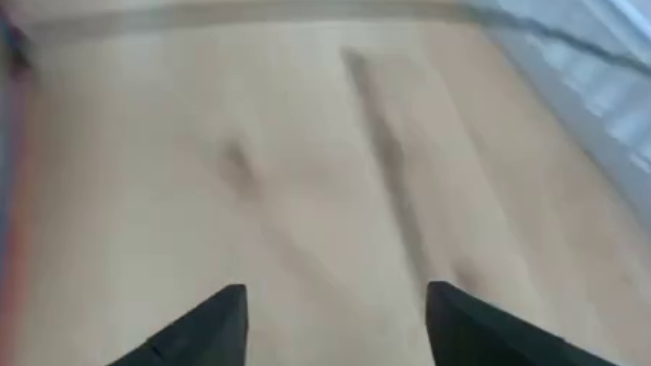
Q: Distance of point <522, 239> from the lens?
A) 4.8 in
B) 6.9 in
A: B)
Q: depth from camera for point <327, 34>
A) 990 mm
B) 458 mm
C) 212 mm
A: C)
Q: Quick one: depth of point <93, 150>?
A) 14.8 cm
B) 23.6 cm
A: A)
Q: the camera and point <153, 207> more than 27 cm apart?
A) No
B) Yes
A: A)
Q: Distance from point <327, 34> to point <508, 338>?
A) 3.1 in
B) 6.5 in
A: B)
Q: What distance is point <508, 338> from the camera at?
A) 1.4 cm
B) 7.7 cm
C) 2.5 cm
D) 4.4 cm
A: B)
